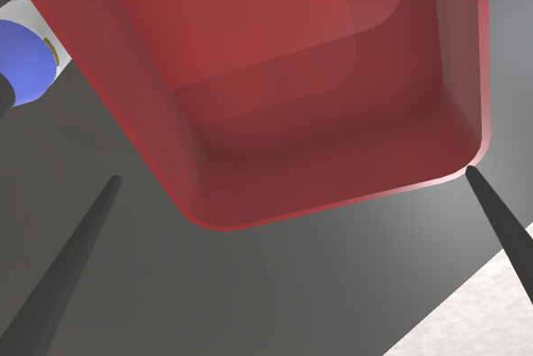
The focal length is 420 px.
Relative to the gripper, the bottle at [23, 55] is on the left.
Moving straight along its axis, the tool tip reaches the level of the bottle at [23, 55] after 9.7 cm.
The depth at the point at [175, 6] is 27.7 cm.
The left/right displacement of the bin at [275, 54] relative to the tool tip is 0.8 cm to the left.
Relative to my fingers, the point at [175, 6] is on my left.
